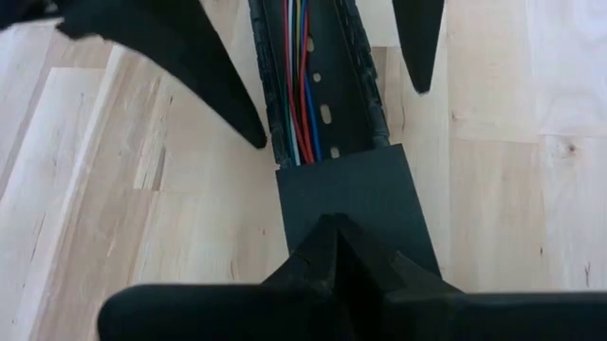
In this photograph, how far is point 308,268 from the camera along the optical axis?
2.60 inches

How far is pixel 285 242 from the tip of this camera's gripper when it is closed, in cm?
4.0

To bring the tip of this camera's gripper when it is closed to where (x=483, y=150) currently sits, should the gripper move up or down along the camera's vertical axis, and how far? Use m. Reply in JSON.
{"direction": "up", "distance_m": 0.029}

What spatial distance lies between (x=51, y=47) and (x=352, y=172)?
0.702 ft

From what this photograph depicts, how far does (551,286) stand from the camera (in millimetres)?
122

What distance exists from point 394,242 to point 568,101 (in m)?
0.111

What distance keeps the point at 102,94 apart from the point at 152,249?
3.92 inches

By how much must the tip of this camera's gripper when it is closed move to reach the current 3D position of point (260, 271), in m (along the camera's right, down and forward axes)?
(-0.031, 0.026, 0.029)

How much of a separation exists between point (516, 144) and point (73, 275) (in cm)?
22.2

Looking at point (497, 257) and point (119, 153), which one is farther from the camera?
point (119, 153)

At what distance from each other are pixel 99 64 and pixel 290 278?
0.196 m

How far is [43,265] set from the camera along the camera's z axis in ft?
0.517

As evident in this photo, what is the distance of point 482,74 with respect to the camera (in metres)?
0.147

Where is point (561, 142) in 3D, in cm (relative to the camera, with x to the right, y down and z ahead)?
(11.4, -1.3, 13.6)

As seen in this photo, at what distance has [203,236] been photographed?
0.148 metres

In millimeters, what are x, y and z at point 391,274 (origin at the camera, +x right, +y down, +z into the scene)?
(18, 21, 64)

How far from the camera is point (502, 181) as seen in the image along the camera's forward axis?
0.134 m

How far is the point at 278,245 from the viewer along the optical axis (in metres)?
0.141

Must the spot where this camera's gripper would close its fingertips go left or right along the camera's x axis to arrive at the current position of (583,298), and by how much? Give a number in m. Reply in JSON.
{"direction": "right", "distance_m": 0.021}

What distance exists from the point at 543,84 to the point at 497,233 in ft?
0.242

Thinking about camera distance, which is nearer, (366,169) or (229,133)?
(366,169)

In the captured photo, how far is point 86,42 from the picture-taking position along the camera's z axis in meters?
0.193

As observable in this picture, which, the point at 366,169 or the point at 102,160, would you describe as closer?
the point at 366,169

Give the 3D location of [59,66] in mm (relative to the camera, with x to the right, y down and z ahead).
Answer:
(-154, -67, 191)

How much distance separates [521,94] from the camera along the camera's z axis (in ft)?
0.464
